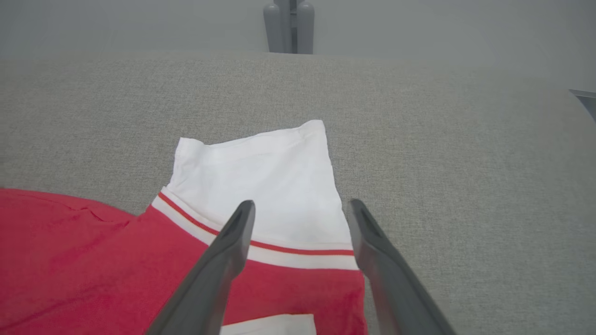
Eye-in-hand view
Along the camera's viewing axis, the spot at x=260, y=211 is 17.9cm out.
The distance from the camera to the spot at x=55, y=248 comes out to 16.6cm.
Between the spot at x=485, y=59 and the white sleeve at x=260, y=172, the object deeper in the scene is the spot at x=485, y=59.
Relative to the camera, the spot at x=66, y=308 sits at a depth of 14.9cm.
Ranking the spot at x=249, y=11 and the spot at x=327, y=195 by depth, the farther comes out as the spot at x=249, y=11.
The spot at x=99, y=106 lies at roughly 23.0cm from the camera.
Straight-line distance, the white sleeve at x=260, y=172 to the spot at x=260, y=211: 3.5cm.
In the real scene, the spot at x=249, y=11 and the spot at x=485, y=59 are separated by 60.7cm, point to point.
